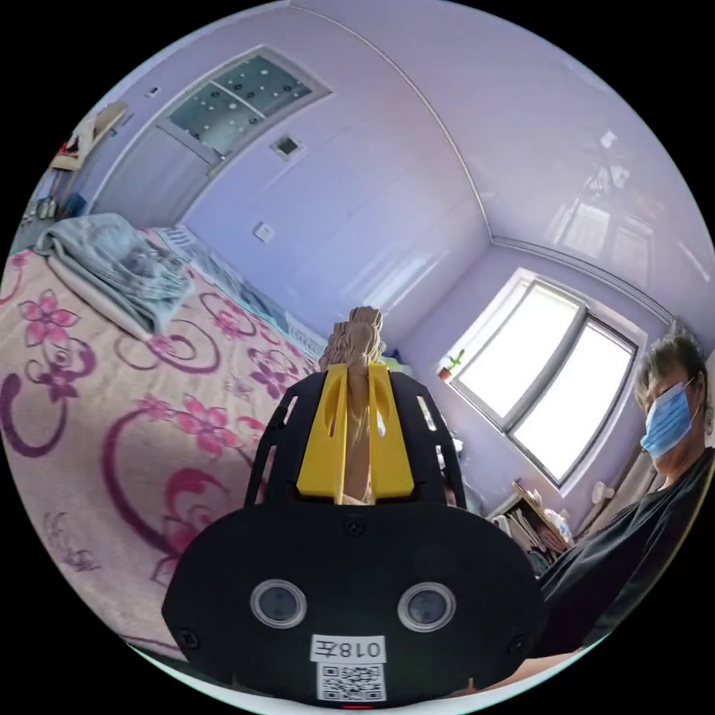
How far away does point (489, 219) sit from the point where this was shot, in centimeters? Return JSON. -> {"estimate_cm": 210.0}
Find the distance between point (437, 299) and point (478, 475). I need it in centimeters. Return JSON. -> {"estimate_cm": 207.4}
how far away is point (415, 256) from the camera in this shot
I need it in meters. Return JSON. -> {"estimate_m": 2.076}
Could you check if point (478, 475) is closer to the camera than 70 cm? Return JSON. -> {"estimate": false}
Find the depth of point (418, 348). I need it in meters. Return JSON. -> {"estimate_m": 2.448}
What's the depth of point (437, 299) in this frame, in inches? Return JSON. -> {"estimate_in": 99.6}
